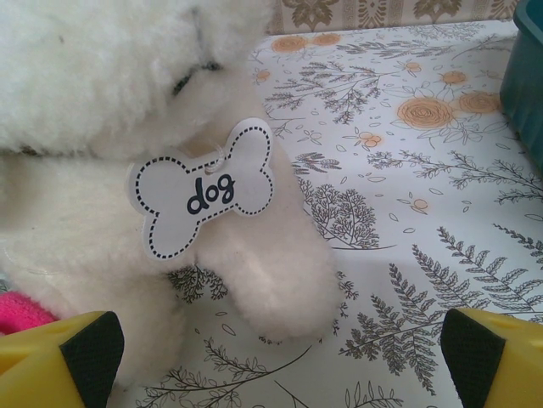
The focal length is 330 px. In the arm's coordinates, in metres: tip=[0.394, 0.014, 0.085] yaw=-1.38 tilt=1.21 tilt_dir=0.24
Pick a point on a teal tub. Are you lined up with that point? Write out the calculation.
Teal tub: at (521, 93)
Spot straight below the gripper: (300, 390)
Offset right in the picture ≈ 0.146 m
Offset up in the picture ≈ 0.146 m
Picture right, in the arm's axes = (cos(yaw), sin(yaw)) = (cos(-1.38), sin(-1.38)) = (0.190, -0.982)
Picture up, in the arm's axes = (-sin(yaw), cos(yaw)) = (0.982, 0.190)
Move = offset right × picture right + offset up × picture up = 0.146 × (0.190, -0.982) + 0.146 × (0.982, 0.190) = (0.171, -0.116) m
Target = tip + move = (0.394, 0.014) + (0.171, -0.116) = (0.565, -0.102) m
Distance to move = √(0.171² + (-0.116)²) = 0.207 m
Lined up (within 0.02 m)? 0.207 ≥ 0.02, so no
